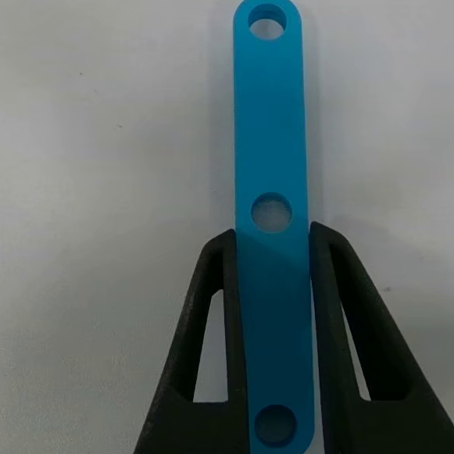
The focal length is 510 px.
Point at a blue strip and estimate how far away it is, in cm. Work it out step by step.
Pixel: (272, 213)
Endpoints: (236, 229), (308, 227)
Size in the image = √((308 − 236)² + (229 − 227)²) = 72 px
Physical size ≈ 1.8 cm
Depth = focal length × physical size ÷ size in the image = 510 × 1.8 ÷ 72 = 12.8 cm
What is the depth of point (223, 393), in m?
0.127
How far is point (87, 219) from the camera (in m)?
0.132
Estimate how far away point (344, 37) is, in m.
0.140
